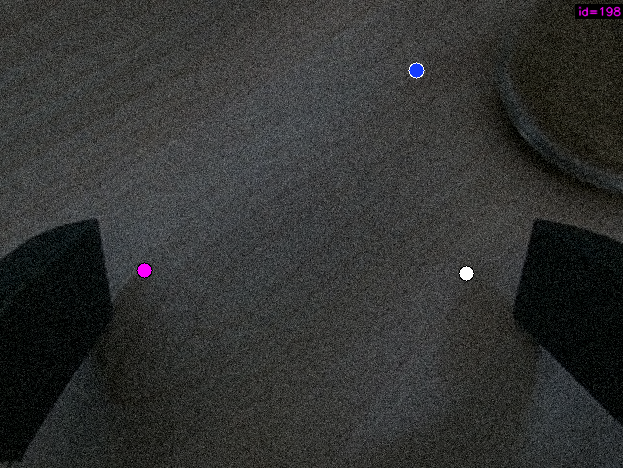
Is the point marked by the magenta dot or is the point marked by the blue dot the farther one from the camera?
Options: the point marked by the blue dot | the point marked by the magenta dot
the point marked by the blue dot
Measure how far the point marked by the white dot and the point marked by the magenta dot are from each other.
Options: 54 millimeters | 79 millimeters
79 millimeters
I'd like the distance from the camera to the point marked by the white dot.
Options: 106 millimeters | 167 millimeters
106 millimeters
